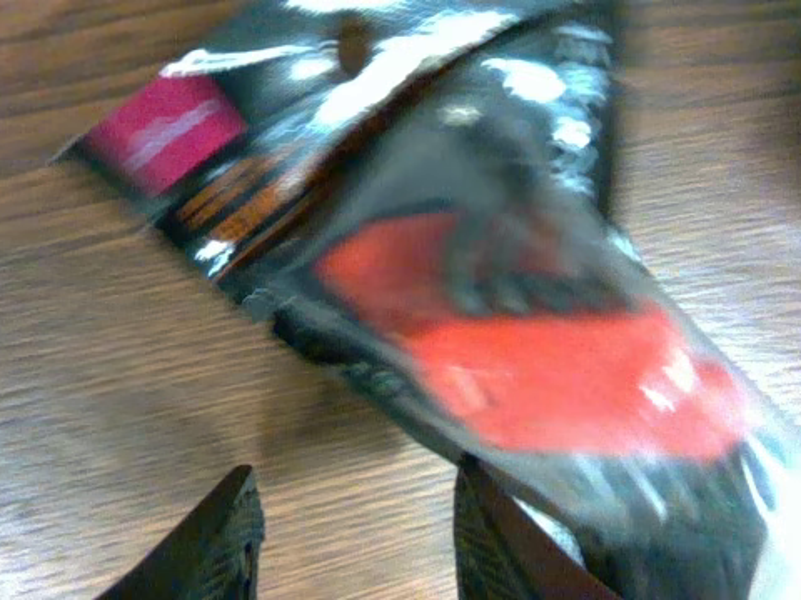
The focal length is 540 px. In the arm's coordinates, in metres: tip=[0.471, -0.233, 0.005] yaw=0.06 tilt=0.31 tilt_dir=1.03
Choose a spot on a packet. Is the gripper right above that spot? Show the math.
Packet: pixel (382, 200)
Where the gripper would land: (343, 455)
Offset right in the image ≈ 0.004 m
Offset up in the image ≈ 0.051 m
Image right, in the arm's axes = (cos(yaw), sin(yaw)) = (cos(0.06), sin(0.06)) = (0.998, 0.060)
Image up, in the arm's axes = (-sin(yaw), cos(yaw)) = (-0.060, 0.998)
Move = offset right · image right + offset up · image up = 0.004 · (0.998, 0.060) + 0.051 · (-0.060, 0.998) = (0.001, 0.051) m
Target = tip + move = (0.471, -0.233) + (0.001, 0.051) = (0.472, -0.182) m
Distance to move = √(0.001² + 0.051²) = 0.051 m
Lined up (within 0.02 m)? 0.051 ≥ 0.02, so no
